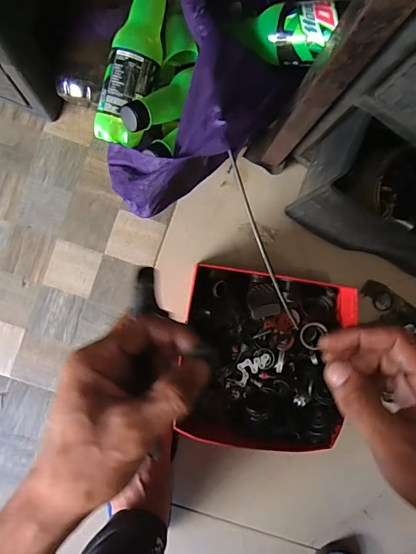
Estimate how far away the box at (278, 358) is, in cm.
52.0
